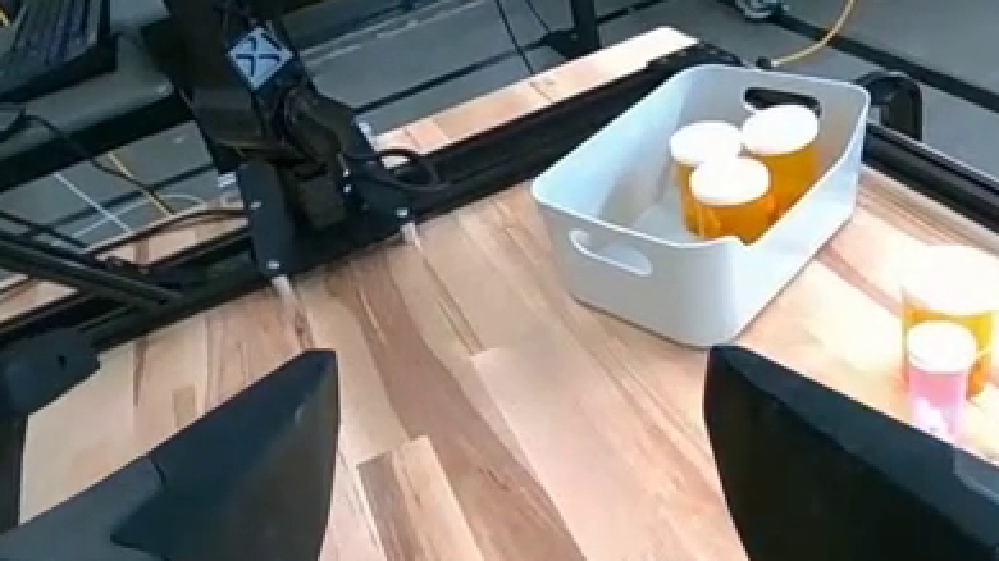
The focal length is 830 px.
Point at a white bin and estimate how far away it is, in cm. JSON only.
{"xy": [685, 285], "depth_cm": 45.5}
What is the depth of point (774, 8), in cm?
286.0
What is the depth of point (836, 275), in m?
0.50
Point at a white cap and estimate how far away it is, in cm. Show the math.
Pixel: (782, 126)
Edge pixels: (741, 130), (818, 130)
Size in the image = 818 - 741 = 77 px
Actual size ~ 4.6 cm
Distance from the camera = focal length * actual size / size in the image = 830 * 4.6 / 77 = 49.6 cm
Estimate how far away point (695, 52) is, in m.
0.76
